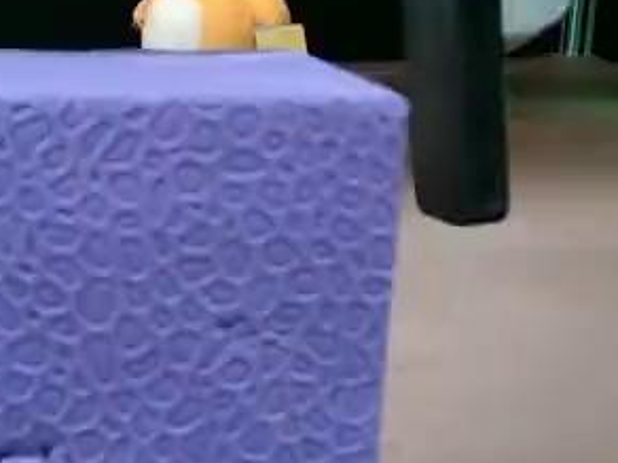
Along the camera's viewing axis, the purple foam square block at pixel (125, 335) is 8.3cm out.
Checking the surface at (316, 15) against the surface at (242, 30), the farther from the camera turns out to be the surface at (316, 15).
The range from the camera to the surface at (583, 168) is 60.8cm.
